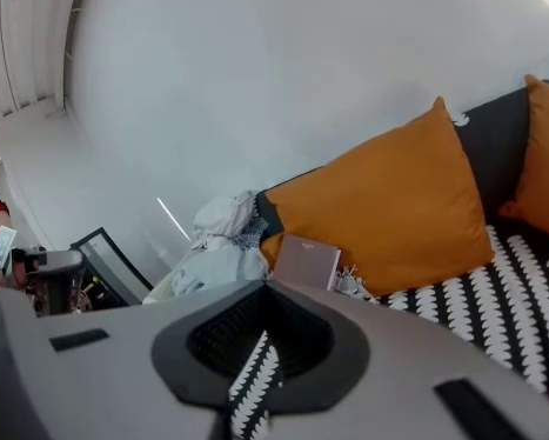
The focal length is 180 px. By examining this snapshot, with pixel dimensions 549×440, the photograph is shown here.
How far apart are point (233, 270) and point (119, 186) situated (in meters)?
1.701

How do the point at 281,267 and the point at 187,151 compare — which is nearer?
the point at 281,267

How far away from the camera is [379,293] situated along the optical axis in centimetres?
37.0

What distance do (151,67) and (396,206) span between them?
1.017 m

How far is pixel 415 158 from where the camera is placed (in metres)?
0.282

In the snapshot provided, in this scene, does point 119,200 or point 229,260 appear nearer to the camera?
point 229,260

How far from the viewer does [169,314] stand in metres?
0.066

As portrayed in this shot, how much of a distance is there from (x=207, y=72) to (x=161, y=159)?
0.578 meters

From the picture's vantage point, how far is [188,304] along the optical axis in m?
0.076

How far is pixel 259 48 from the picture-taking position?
1.179ft

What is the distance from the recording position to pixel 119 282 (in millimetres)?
1471

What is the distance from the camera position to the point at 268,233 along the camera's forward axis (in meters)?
0.665

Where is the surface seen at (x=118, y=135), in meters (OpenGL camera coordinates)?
(-1.098, 0.555, -0.898)

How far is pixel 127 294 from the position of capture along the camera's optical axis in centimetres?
150.8

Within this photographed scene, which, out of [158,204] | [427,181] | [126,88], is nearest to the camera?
[427,181]

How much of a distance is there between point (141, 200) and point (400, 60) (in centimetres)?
178.7

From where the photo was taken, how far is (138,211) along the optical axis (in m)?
1.472

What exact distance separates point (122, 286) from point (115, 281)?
9.9 cm

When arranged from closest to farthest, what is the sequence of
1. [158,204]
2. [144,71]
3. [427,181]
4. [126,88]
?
1. [427,181]
2. [144,71]
3. [126,88]
4. [158,204]

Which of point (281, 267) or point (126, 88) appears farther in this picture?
point (126, 88)

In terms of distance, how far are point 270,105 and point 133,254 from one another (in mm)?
2098

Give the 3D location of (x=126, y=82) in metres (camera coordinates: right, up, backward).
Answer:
(-0.793, 0.703, -0.595)

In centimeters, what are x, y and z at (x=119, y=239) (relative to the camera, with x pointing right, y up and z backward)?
(-163.6, -25.7, -152.6)
